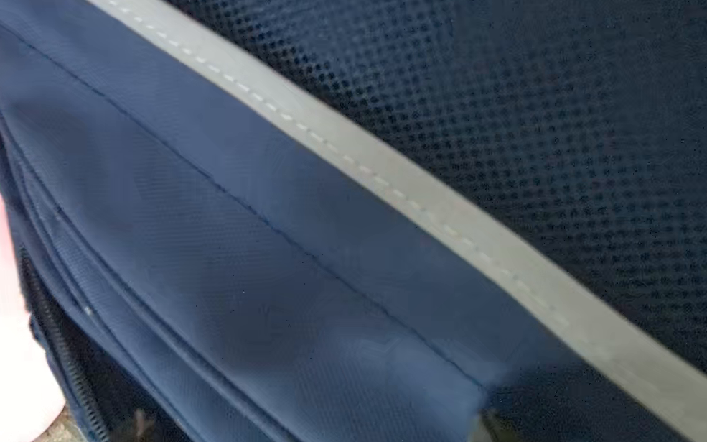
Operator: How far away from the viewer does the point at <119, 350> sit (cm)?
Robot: 14.1 cm
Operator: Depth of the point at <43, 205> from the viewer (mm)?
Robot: 128 mm
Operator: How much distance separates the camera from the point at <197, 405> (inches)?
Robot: 5.3 in
